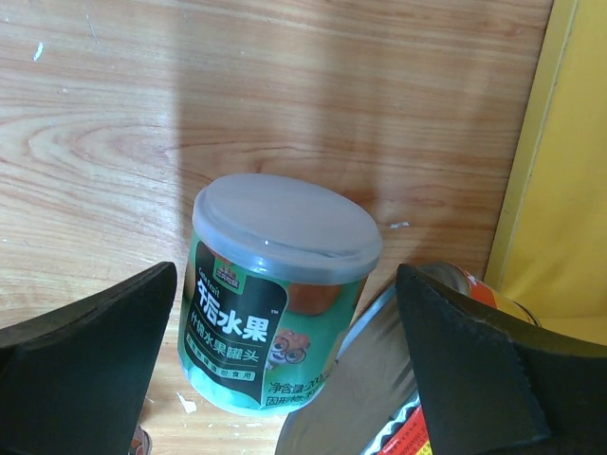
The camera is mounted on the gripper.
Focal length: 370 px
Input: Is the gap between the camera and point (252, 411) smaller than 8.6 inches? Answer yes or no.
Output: yes
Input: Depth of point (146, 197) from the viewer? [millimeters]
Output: 164 millimeters
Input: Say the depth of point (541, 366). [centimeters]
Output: 6.0 centimeters
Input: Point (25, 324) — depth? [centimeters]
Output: 8.7 centimeters
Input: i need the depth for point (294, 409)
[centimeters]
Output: 13.8 centimeters
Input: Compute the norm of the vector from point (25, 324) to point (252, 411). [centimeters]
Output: 7.8 centimeters
